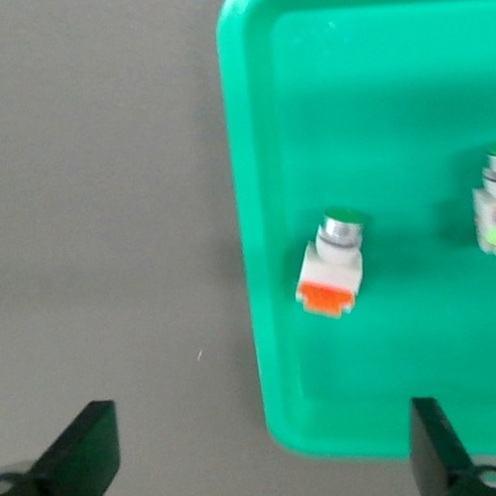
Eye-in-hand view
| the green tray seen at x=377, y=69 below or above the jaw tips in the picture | above |
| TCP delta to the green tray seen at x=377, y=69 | 55 millimeters to the right, 148 millimeters up and 138 millimeters forward |
